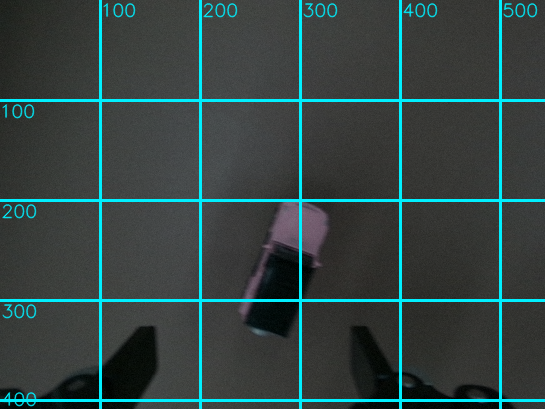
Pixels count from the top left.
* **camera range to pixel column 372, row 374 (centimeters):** 11.4
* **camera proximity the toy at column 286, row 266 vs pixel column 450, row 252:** toy at column 286, row 266
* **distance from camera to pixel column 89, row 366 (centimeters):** 33.8
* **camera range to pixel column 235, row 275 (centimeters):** 33.9
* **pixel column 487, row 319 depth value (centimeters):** 35.6
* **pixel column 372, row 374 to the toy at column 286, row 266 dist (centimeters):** 16.1
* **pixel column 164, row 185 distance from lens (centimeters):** 32.3
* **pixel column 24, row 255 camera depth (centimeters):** 32.2
